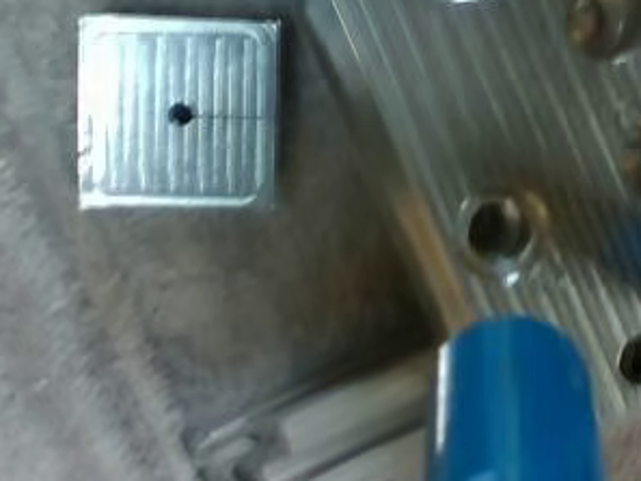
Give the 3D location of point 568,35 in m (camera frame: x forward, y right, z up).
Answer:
(0.254, 0.049, 0.040)

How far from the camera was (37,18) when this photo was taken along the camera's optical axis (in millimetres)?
296

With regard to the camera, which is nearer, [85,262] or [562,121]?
[562,121]

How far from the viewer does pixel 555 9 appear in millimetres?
253

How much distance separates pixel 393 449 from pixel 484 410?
18.7cm

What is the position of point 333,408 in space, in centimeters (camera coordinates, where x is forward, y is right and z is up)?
(29.4, 0.3, -3.7)

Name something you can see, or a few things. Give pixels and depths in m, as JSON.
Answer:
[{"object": "blue cylinder", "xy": [516, 445], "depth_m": 0.109}]

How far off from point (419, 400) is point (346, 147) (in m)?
0.061

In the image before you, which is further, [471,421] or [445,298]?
[445,298]

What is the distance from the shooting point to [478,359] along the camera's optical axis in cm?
12.4

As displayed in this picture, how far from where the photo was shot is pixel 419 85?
252 mm

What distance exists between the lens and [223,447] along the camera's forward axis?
1.012ft

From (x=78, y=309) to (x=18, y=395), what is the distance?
2.4 cm

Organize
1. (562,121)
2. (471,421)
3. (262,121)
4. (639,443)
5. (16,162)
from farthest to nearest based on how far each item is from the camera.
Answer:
(639,443), (16,162), (262,121), (562,121), (471,421)

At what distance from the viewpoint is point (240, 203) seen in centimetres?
27.9

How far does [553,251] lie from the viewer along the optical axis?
0.852 ft

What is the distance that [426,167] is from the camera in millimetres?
255
